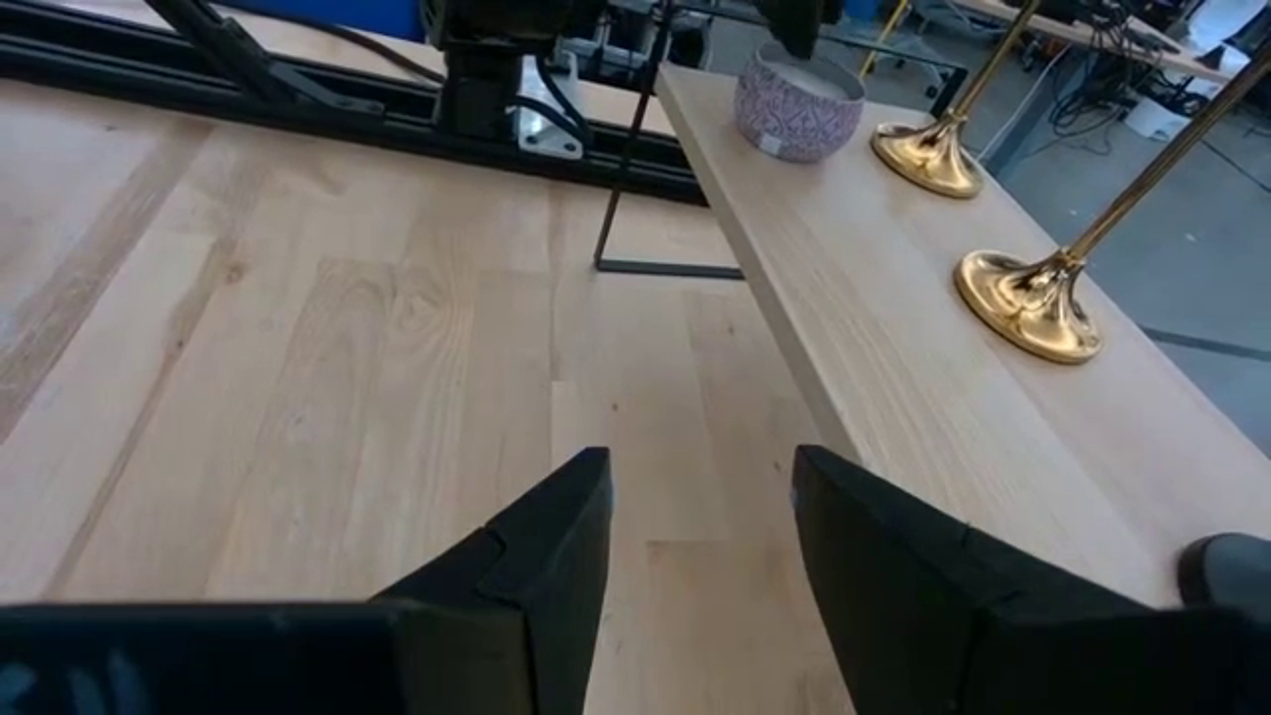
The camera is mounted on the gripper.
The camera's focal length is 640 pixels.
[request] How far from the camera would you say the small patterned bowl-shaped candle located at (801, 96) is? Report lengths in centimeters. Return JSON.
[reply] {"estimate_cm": 29.0}
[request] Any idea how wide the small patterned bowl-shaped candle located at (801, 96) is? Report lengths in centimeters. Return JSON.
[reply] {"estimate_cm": 6.0}
